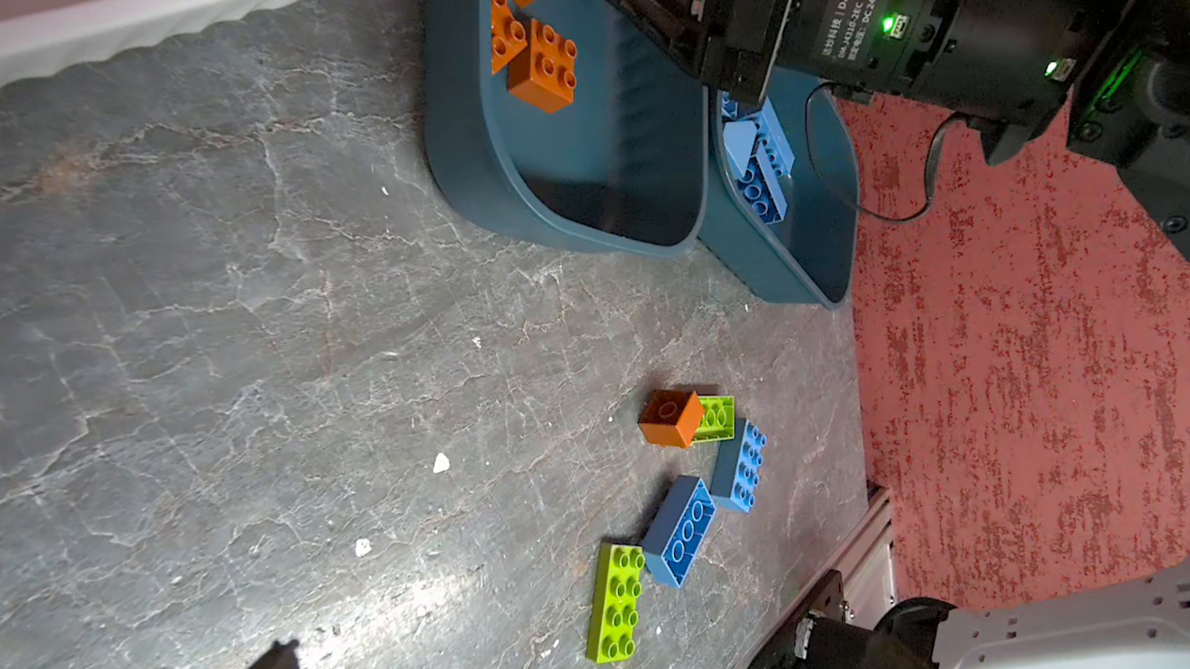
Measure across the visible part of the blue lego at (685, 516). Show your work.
Physical size: about 7.1 cm
Opposite edges: (654, 579), (703, 482)
Apparent size = sqrt((703 - 654)^2 + (579 - 482)^2) = 109 px
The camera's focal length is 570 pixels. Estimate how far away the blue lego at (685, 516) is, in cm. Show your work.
Depth = focal length * physical size / apparent size = 570 * 7.1 / 109 = 37.1 cm
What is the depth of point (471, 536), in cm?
28.5
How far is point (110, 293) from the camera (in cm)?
18.5
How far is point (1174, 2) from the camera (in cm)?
17.6
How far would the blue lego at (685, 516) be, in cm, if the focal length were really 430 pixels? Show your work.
Depth = focal length * physical size / apparent size = 430 * 7.1 / 109 = 28.0 cm
